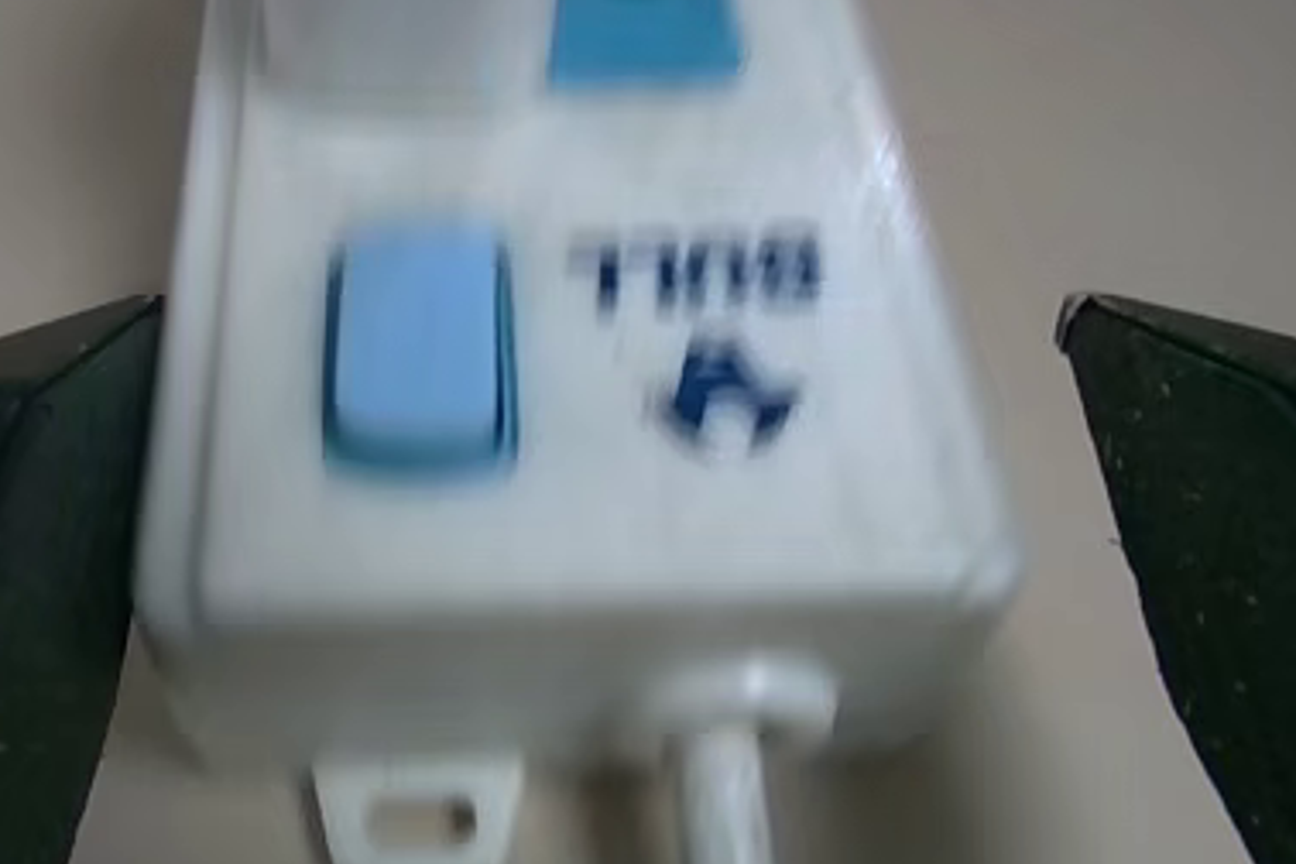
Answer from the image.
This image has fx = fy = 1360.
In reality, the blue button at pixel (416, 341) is 1.2 cm wide.
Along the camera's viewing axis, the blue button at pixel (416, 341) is 9.4 cm out.
